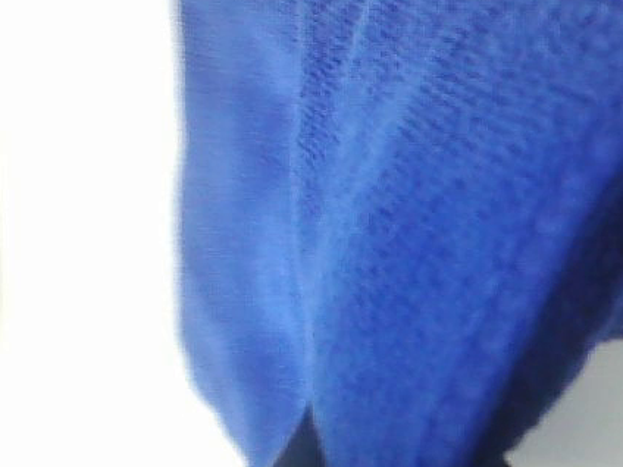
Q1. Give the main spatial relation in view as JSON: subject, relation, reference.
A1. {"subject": "blue cloth", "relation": "in front of", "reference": "plain white background"}

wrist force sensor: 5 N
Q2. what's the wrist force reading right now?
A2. 5 N

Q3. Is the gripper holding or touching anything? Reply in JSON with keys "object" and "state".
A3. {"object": "blue towel-like cloth", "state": "appears to be held or touched at the bottom edge of the view"}

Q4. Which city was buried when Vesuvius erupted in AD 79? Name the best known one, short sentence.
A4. Pompeii was buried by the eruption.

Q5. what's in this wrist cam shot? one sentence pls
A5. A close-up of blue, towel-like cloth hanging in folds against a bright white background, with small dark shapes at the bottom edge.

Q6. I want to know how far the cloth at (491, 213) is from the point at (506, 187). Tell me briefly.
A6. My estimate is 0.3 centimeters.

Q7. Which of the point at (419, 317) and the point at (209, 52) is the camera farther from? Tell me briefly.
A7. I'd go with the point at (209, 52).

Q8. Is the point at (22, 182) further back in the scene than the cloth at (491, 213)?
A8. yep

